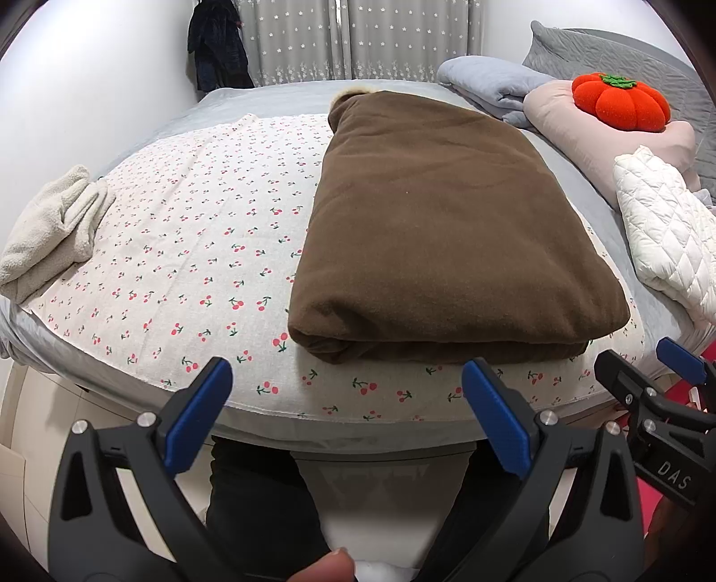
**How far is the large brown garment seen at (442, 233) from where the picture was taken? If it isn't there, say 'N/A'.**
Approx. 6.8 inches

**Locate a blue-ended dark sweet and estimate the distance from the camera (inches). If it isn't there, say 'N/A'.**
N/A

